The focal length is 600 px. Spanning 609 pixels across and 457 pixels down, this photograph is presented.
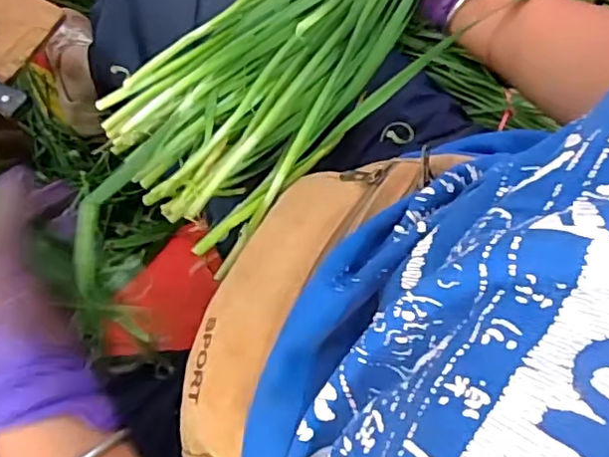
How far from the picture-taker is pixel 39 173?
77.3cm

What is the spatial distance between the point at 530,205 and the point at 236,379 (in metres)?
0.154

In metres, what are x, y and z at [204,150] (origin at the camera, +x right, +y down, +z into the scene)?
(-0.062, -0.048, 0.367)

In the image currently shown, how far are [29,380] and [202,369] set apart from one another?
0.085m

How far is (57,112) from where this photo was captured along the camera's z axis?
930mm

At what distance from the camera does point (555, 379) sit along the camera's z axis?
16.5cm

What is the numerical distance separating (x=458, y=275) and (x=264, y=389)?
10.6cm

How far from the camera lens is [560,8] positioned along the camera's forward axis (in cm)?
41.8

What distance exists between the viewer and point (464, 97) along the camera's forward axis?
2.699 feet

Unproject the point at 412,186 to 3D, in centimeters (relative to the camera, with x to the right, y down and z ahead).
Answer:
(5.6, -2.2, 31.4)

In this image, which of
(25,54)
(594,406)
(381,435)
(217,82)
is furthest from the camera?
(25,54)

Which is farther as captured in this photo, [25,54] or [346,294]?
[25,54]

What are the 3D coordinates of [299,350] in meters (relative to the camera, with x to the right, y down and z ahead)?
(-0.003, 0.052, 0.263)

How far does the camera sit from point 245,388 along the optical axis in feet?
0.917

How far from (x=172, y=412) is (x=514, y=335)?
256mm

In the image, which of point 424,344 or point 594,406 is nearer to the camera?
point 594,406

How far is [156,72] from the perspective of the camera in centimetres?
39.1

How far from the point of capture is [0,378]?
0.287 meters

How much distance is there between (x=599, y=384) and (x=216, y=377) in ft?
0.601

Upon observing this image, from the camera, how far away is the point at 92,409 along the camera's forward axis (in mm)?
307

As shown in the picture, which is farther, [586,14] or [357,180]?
[586,14]

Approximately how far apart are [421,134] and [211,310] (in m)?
0.197

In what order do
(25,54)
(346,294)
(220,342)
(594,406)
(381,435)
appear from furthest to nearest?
(25,54)
(220,342)
(346,294)
(381,435)
(594,406)
